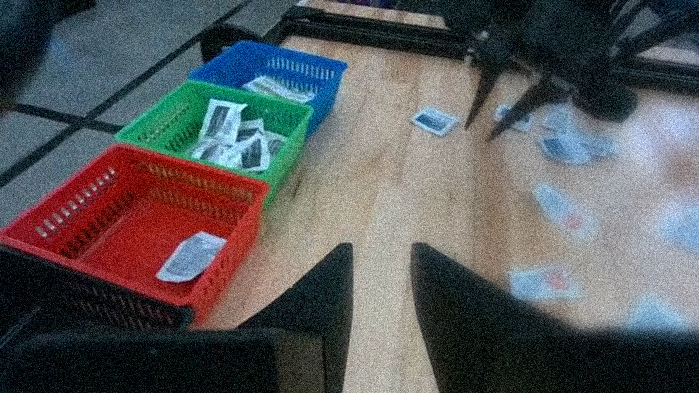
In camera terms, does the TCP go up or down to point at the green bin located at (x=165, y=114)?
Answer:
up
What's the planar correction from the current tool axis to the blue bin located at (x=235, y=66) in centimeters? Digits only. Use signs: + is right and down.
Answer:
-16.1, -6.3
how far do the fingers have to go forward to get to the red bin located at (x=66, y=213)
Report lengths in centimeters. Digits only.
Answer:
15.6
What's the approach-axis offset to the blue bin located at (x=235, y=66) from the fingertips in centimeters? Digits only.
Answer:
38.8
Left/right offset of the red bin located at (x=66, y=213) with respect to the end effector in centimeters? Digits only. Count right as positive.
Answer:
-23.4
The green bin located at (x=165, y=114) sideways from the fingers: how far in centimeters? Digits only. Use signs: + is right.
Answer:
-20.2
